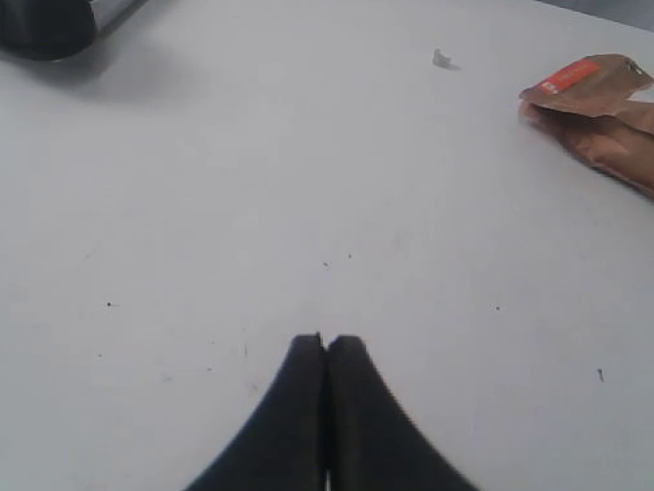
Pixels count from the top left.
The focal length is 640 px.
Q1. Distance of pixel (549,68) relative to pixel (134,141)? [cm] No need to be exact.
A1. approx 37 cm

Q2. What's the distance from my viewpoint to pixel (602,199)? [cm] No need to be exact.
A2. I'd estimate 43 cm.

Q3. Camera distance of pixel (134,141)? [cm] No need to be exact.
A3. Estimated at 38 cm.

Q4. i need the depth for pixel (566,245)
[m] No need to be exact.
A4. I'd estimate 0.39 m.

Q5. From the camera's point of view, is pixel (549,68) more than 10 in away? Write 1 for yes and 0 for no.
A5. 1

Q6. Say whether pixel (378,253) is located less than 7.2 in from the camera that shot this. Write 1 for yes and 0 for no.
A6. 0

